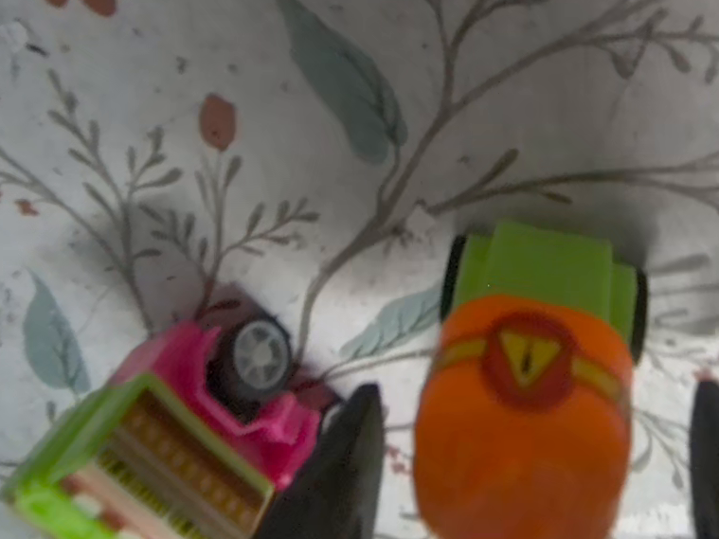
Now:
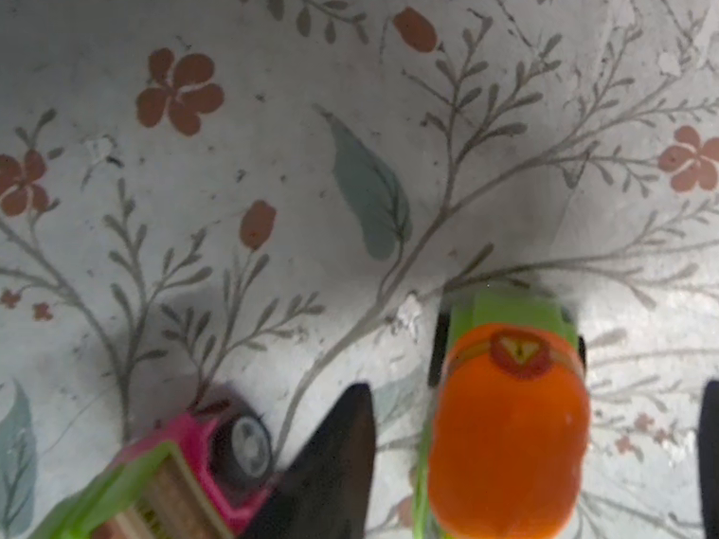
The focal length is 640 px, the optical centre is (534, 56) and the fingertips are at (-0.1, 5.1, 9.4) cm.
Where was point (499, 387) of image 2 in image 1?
[493, 419]
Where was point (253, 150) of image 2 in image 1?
[187, 33]
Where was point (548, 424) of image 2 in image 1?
[563, 468]
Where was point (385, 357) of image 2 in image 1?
[398, 269]
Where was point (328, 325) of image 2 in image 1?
[326, 233]
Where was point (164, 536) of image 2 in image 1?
[140, 486]
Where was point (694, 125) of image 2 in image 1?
out of view
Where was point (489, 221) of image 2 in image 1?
[508, 121]
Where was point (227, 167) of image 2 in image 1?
[163, 54]
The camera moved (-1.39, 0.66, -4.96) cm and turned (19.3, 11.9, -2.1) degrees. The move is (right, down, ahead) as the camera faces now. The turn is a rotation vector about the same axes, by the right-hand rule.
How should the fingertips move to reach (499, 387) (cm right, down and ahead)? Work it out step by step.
Same point in image 1: (493, 419)
Lens distortion: small
With the camera's turn undone = (493, 419) rotated by (-19.3, -11.9, 2.1) degrees = (293, 814)
Parallax in y = 814 − 387 = 427 px
Pixels from centre = 814 − 56 = 758 px
Depth = (focal length × move down − pixels from centre × move ahead) / parallax = (640 × 0.66 − 758 × (-4.96)) / 427 = (422.4 − (-3759.68)) / 427 = 4182.08 / 427 = 9.8 cm
Right of the camera ≈ -0.5 cm
Down from the camera ≈ 4.7 cm
From the fingertips = (right, down, depth) − fingertips = (-0.5, 4.7, 9.8) − (-0.1, 5.1, 9.4) = (-0.4, -0.4, 0.4) cm
Between the fingers? maybe
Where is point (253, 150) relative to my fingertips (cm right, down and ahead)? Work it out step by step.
Same point in image 1: (187, 33)
Lens distortion: small
With the camera's turn undone = (187, 33) rotated by (-19.3, -11.9, 2.1) degrees = (-37, 251)
Parallax in x = -37 − 253 = -290 px
Pixels from centre = -37 − 534 = -571 px
Depth = (focal length × move right − pixels from centre × move ahead) / parallax = (640 × (-1.39) − (-571) × (-4.96)) / (-290) = (-889.6 − 2832.16) / (-290) = -3721.76 / (-290) = 12.8 cm
Right of the camera ≈ -5.6 cm
Down from the camera ≈ 1.7 cm
From the fingertips = (right, down, depth) − fingertips = (-5.6, 1.7, 12.8) − (-0.1, 5.1, 9.4) = (-5.5, -3.4, 3.4) cm
Between the fingers? no
